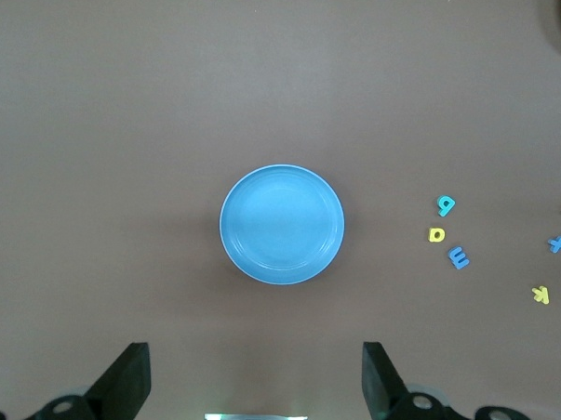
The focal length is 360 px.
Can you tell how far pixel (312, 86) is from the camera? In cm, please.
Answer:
Around 55.7 cm
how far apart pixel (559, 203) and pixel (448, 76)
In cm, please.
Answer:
Around 29.0 cm
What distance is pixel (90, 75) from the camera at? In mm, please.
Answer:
Around 546 mm
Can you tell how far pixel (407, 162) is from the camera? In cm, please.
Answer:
Around 58.3 cm
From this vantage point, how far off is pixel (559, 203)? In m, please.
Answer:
Around 0.603 m
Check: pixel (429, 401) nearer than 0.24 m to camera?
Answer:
Yep
